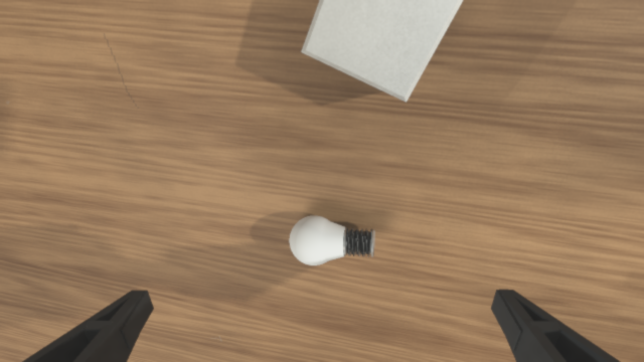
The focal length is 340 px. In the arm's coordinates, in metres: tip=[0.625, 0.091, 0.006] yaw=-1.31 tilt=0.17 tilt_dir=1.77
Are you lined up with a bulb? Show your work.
Bulb: pixel (328, 240)
Where the gripper would land: (336, 230)
Gap right in the image: about -0.003 m
Gap up in the image: about -0.002 m
Image right, in the arm's axes = (cos(yaw), sin(yaw)) = (cos(-1.31), sin(-1.31)) = (0.258, -0.966)
Image up, in the arm's axes = (-sin(yaw), cos(yaw)) = (0.966, 0.258)
Move = gap right * image right + gap up * image up = -0.003 * (0.258, -0.966) + (-0.002) * (0.966, 0.258) = (-0.003, 0.002) m
New position = tip + move = (0.625, 0.091) + (-0.003, 0.002) = (0.622, 0.093) m
Length of the move = sqrt((-0.003)^2 + 0.002^2) = 0.004 m
Lined up (within 0.02 m)? 0.004 < 0.02, so yes
